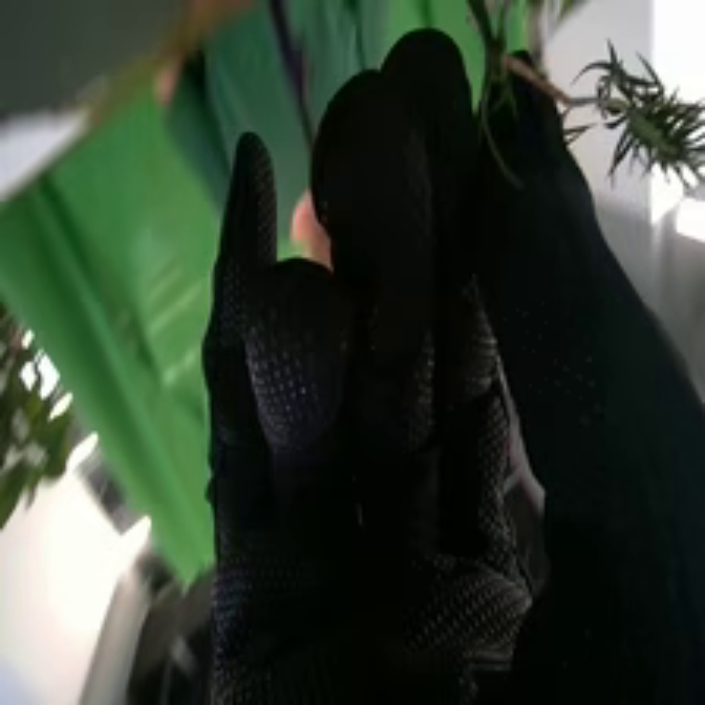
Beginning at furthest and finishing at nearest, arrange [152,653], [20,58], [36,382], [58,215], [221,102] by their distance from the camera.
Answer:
[152,653], [36,382], [58,215], [221,102], [20,58]

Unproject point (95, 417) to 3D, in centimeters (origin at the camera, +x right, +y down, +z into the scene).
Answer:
(-96.5, 14.0, 130.9)

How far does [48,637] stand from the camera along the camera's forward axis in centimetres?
248.5

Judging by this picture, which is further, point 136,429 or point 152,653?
point 152,653

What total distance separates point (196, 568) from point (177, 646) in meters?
1.760

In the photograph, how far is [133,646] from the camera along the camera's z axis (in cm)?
325.5

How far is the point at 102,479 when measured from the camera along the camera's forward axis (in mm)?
3057

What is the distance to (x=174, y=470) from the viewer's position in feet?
4.813

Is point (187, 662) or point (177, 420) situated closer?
point (177, 420)

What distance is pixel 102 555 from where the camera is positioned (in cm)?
308.5

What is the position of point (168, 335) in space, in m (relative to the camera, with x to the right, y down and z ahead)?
(-0.725, -0.033, 1.370)

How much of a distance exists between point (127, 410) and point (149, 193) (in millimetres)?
475

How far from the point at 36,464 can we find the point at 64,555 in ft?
1.733

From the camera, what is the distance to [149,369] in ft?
4.472

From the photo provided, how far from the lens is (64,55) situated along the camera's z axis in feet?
0.648

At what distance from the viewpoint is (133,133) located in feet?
3.927

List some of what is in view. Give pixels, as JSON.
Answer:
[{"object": "sprig", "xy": [649, 118]}]

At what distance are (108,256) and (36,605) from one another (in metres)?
2.137
